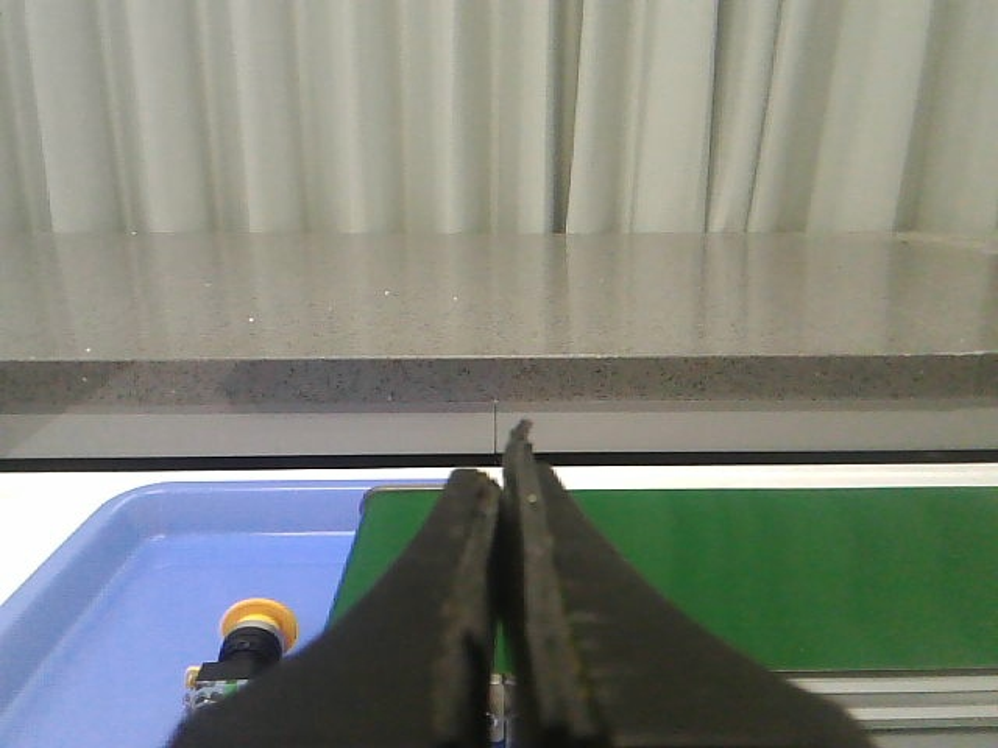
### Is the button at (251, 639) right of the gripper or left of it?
left

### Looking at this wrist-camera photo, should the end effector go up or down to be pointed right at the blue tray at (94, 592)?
The answer is down.

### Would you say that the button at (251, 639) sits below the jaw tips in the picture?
Yep.

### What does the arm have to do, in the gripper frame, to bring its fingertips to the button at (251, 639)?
Go 0.116 m left, 0.193 m down and 0.204 m forward.

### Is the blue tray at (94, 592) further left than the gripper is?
yep

